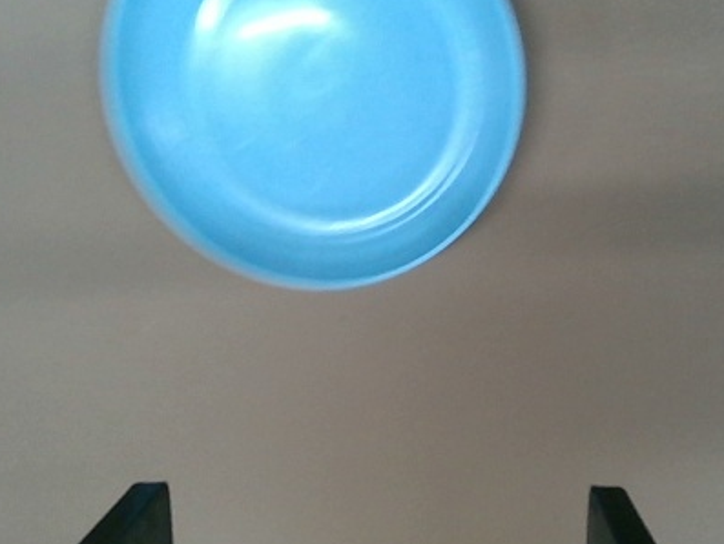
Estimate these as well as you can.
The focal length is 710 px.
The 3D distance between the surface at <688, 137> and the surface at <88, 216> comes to 32.2 cm.
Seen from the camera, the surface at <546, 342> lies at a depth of 39.7 cm.
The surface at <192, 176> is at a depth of 37.2 cm.
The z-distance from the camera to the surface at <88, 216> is 40.0 cm.
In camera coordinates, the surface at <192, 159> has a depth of 37.0 cm.
